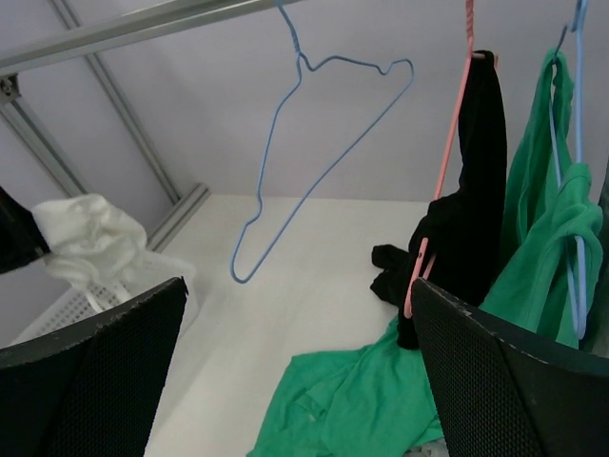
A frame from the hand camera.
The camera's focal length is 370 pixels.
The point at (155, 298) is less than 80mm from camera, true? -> No.
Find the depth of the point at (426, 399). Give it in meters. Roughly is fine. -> Approximately 0.46m.
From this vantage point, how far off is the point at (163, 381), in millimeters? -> Approximately 125mm.
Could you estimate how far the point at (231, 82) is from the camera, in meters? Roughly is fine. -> Approximately 0.80m.
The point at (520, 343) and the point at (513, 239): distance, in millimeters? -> Approximately 459mm.
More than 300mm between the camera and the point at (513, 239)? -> Yes.
